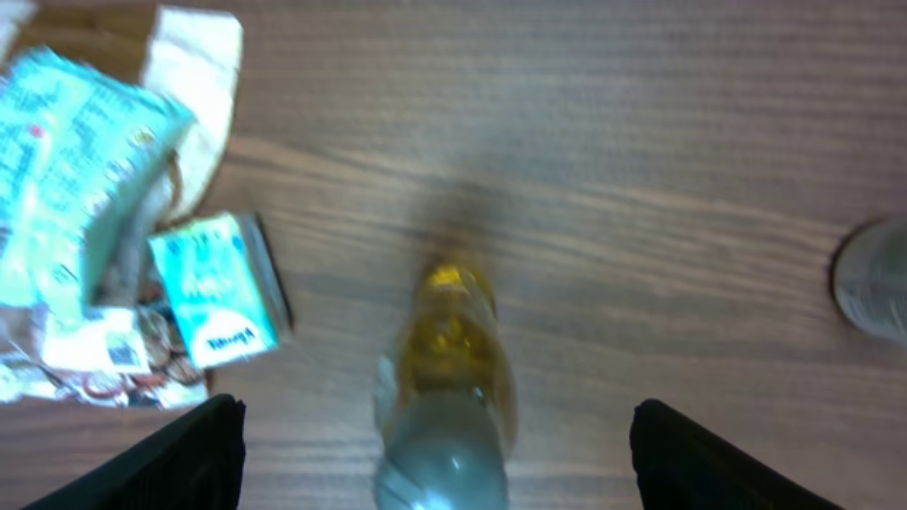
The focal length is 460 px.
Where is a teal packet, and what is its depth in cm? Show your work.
Location: (213, 261)
Edge pixels: (199, 221), (245, 357)
Size in pixels = sqrt((245 - 199)^2 + (357 - 221)^2) = 144 px
True size ≈ 7.5 cm
Distance from the camera = focal length * true size / size in pixels = 460 * 7.5 / 144 = 24.0 cm
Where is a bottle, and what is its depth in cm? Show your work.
Location: (870, 261)
Edge pixels: (869, 227), (869, 333)
Size in pixels = 333 - 227 = 106 px
True size ≈ 5.5 cm
Distance from the camera = focal length * true size / size in pixels = 460 * 5.5 / 106 = 23.9 cm
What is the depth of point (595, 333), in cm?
26.2
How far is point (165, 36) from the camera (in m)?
0.247
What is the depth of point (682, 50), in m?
0.244
